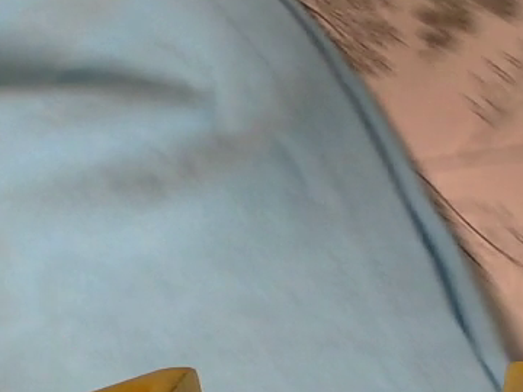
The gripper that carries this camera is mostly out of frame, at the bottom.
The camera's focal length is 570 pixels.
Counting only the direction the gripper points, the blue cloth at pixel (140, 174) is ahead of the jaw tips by 10.6 centimeters.
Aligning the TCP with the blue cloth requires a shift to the left.
